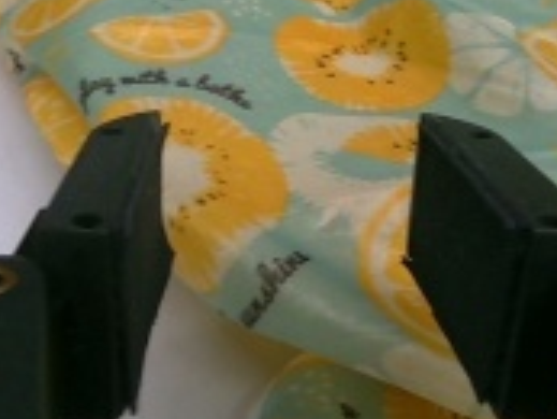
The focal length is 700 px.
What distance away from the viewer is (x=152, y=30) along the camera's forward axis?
0.575ft

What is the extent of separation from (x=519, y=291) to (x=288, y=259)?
5.5 cm

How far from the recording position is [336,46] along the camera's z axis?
184 millimetres

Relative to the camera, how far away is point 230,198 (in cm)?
13.5

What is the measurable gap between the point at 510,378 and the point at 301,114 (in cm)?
8.9

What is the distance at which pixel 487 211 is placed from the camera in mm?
83

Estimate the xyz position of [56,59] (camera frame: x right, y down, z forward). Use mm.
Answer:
(-56, -38, 173)

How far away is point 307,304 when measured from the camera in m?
0.125

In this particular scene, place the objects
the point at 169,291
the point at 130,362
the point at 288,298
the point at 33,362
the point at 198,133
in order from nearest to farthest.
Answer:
1. the point at 33,362
2. the point at 130,362
3. the point at 288,298
4. the point at 198,133
5. the point at 169,291

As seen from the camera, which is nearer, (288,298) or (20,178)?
(288,298)

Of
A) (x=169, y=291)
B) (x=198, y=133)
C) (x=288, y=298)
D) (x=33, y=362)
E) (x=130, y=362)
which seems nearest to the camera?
(x=33, y=362)

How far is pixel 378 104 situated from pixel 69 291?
4.09 inches

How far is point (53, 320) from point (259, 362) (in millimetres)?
93

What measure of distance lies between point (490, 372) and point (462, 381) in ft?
0.090

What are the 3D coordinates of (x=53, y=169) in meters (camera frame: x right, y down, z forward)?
(-0.063, -0.011, 0.193)

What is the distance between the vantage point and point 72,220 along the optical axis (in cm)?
7.8

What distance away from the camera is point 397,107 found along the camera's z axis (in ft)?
0.531

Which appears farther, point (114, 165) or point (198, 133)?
point (198, 133)

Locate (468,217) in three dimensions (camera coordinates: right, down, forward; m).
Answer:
(0.024, 0.001, 0.089)

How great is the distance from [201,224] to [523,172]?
63 millimetres

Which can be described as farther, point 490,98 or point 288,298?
point 490,98

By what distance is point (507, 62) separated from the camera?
0.544 feet

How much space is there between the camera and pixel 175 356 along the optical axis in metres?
0.164
